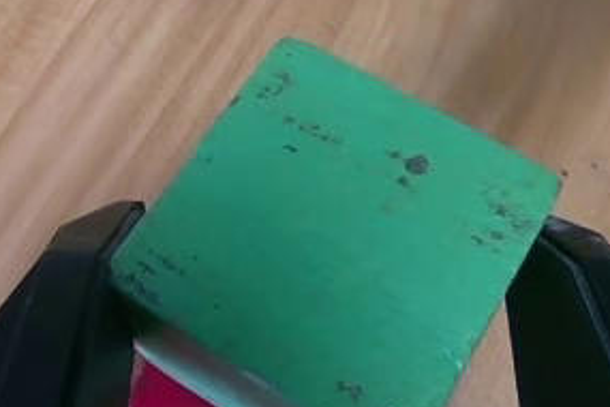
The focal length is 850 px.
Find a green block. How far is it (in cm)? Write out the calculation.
Location: (324, 262)
Opposite edges: (178, 175), (473, 346)
Size in pixels = sqrt((473 - 178)^2 + (346 - 175)^2) = 341 px
Real size: about 3.9 cm
Depth = focal length * real size / size in pixels = 850 * 3.9 / 341 = 9.7 cm
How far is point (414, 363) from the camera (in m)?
0.090
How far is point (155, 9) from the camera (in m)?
0.214
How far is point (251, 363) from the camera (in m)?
0.090
